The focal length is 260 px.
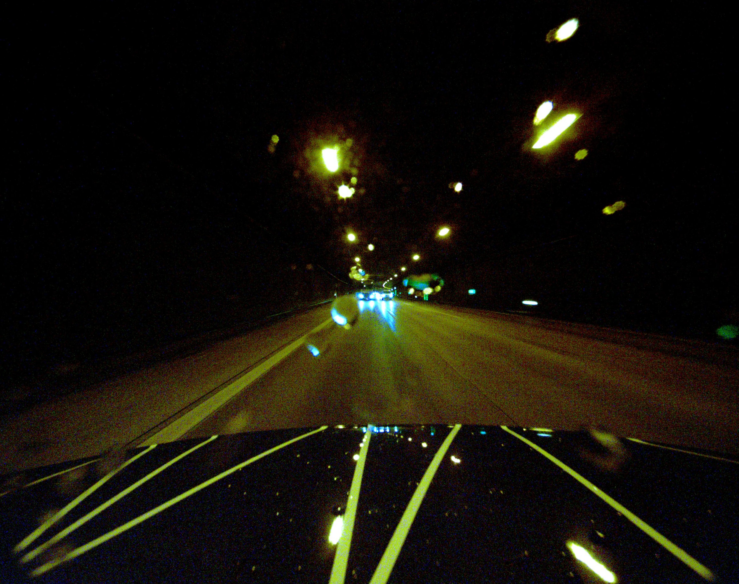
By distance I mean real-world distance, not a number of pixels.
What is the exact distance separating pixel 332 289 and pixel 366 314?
76.0 feet

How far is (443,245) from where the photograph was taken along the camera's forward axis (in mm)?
23806

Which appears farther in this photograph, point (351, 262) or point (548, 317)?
point (351, 262)

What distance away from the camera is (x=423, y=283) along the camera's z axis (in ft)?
161

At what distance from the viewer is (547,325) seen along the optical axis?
11267 millimetres

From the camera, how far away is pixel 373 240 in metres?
21.1

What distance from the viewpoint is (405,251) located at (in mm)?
26445

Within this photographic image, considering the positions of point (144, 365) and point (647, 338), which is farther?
point (647, 338)

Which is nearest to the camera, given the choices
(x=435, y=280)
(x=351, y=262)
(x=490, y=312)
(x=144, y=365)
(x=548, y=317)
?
(x=144, y=365)

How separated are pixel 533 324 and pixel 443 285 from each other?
24.1 m

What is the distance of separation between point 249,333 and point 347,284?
58977mm

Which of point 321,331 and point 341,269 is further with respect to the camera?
point 341,269

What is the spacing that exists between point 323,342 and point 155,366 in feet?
14.1

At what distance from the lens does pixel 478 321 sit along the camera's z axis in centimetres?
1329

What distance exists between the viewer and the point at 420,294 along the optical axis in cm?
5166

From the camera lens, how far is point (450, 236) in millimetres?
20148

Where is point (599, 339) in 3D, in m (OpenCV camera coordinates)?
(7.19, 1.39, 8.16)

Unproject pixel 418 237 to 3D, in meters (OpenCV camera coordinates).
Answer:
(3.80, -4.56, 20.51)

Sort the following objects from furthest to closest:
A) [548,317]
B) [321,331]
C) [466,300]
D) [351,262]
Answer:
[351,262]
[466,300]
[548,317]
[321,331]

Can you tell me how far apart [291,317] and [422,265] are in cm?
2525

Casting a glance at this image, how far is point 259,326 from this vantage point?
12203 mm

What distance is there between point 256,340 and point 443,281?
30110mm

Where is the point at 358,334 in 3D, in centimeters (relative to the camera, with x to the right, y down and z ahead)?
(-47, 153, 1015)
